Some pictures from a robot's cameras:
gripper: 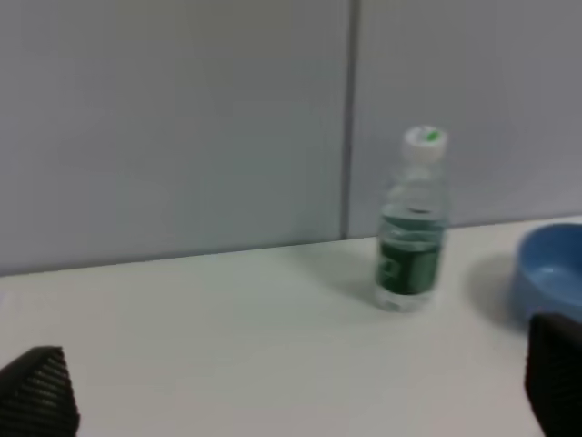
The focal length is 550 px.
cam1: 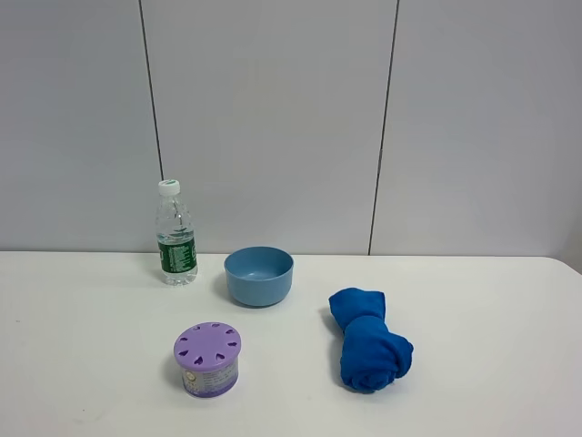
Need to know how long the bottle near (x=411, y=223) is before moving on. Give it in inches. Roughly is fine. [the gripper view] approximately 7 inches
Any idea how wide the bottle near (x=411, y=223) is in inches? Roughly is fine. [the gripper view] approximately 2 inches
